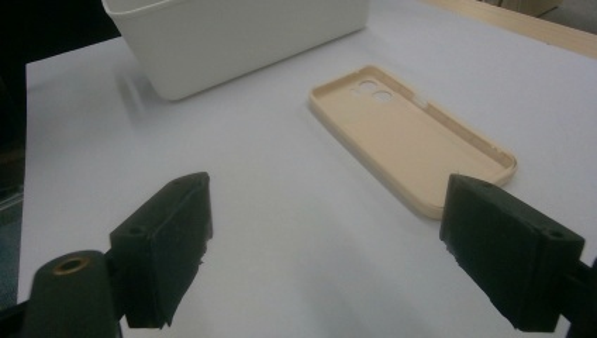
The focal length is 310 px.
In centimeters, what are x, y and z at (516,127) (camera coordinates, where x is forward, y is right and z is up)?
(24.3, 17.4, 3.3)

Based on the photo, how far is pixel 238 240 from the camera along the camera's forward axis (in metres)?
0.203

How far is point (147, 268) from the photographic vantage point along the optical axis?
65 millimetres

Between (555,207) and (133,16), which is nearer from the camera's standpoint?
(555,207)

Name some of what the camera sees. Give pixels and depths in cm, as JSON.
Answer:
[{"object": "white bin", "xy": [240, 35], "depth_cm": 30.1}, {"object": "case", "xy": [411, 138], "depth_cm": 24.6}]

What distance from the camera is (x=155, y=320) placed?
68mm

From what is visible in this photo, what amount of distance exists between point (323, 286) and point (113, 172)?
201 millimetres

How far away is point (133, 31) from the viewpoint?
0.843 ft

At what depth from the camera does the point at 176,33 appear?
0.890ft

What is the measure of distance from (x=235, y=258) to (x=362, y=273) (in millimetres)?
79

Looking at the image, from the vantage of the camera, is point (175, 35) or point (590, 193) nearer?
point (590, 193)

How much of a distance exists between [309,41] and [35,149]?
0.974 ft

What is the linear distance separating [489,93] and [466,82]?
24 mm

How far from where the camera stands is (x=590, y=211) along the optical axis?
188mm

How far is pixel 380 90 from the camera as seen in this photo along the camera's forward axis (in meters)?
0.293

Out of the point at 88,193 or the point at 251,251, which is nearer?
the point at 251,251

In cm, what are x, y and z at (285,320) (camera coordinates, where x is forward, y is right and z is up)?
(16.7, -0.7, -8.3)

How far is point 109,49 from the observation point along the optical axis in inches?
16.57
